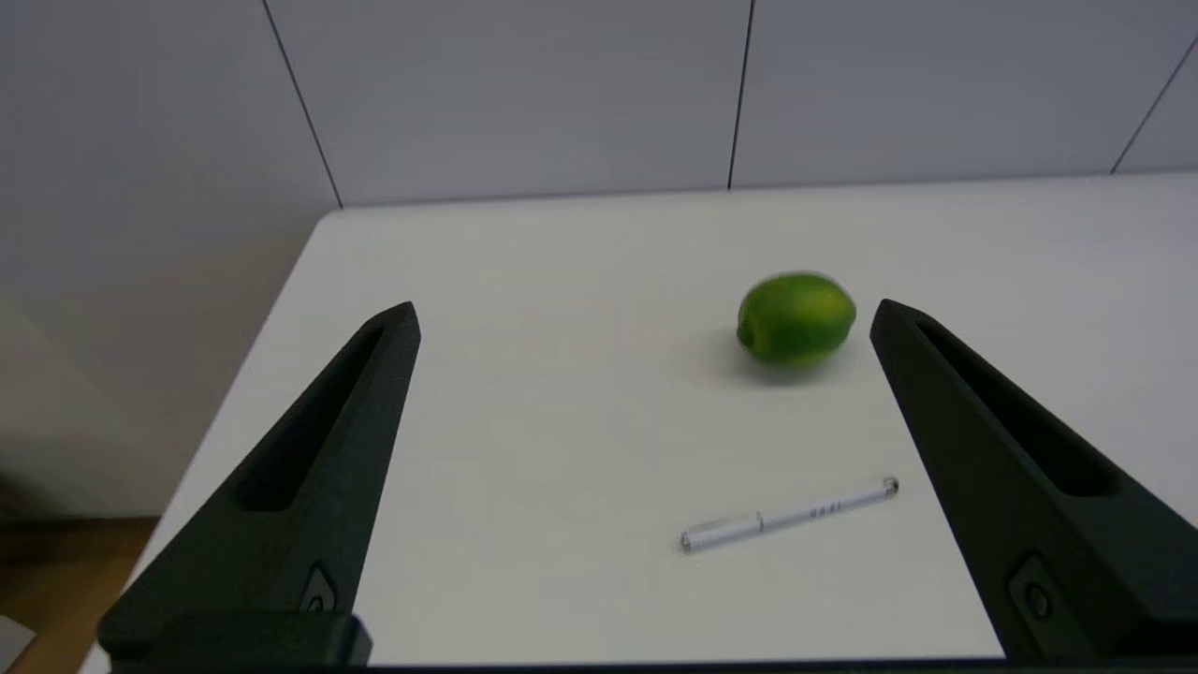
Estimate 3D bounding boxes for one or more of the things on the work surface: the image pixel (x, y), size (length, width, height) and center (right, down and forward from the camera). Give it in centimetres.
- green lime: [788, 319]; [7.5, 4.4, 6.5]; [13.7, -0.1, 42.3] cm

